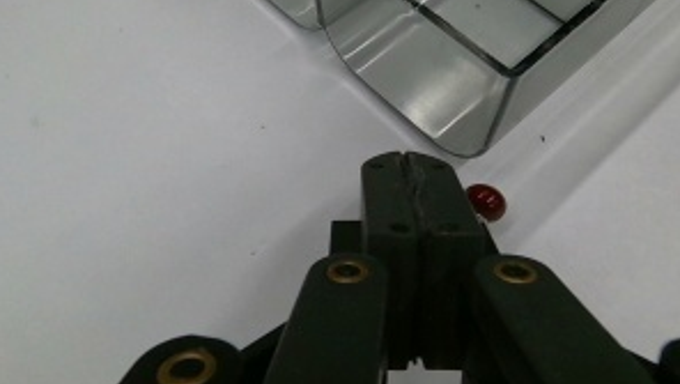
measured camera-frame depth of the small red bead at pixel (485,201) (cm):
12.2
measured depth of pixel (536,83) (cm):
10.8
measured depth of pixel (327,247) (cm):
13.0
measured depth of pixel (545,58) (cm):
9.7
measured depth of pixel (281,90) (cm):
15.2
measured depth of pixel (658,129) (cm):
13.7
